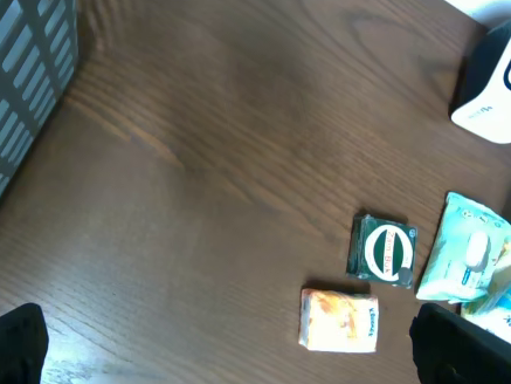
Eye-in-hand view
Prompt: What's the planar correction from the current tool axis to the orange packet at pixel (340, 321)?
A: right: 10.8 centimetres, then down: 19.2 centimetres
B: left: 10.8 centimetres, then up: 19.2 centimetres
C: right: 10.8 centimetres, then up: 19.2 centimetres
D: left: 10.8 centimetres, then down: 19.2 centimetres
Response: A

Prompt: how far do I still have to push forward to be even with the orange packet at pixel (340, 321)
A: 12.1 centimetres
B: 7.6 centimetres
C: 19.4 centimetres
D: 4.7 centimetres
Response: C

